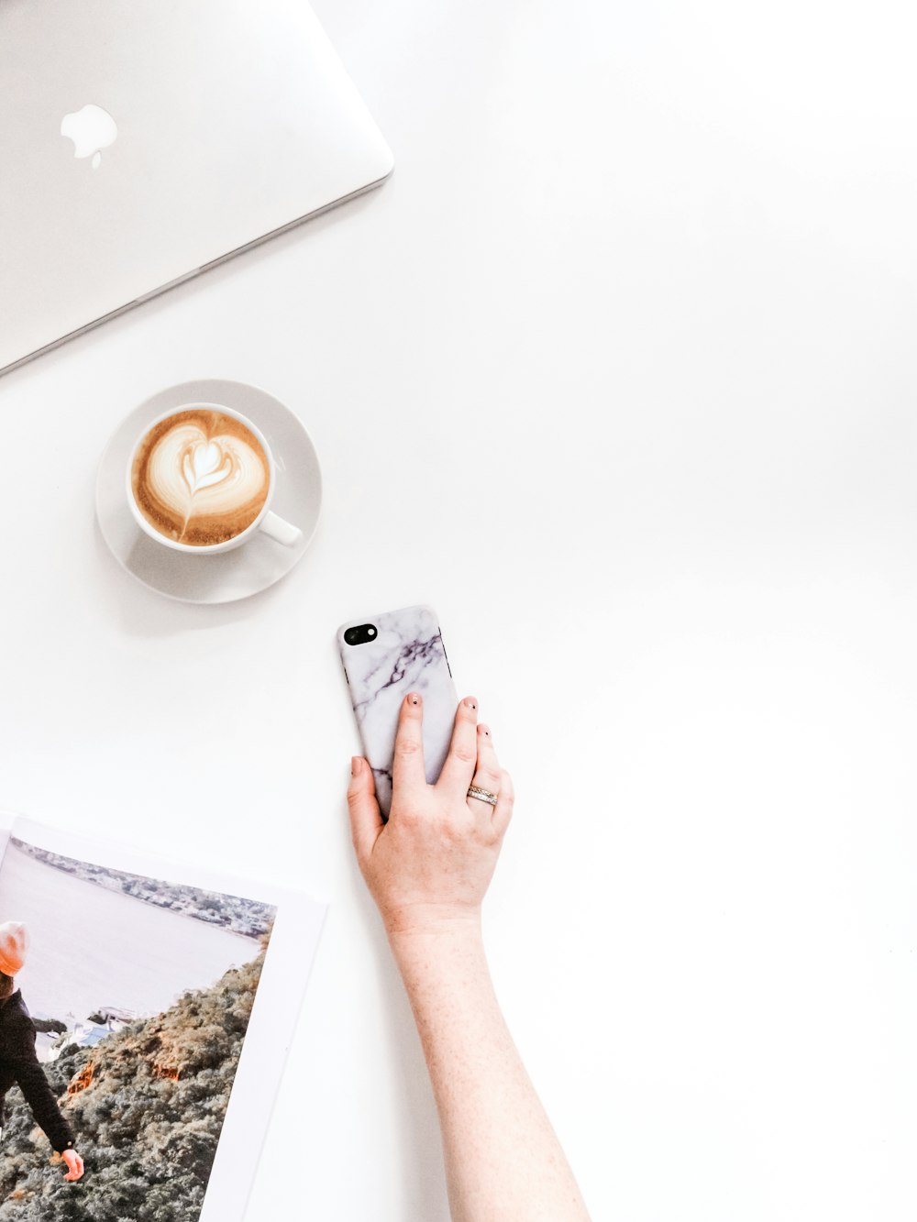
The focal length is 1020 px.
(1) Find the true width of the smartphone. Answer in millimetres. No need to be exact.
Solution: 66
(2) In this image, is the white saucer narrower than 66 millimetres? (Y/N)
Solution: N.
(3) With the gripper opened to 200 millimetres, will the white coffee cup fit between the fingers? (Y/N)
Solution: Y.
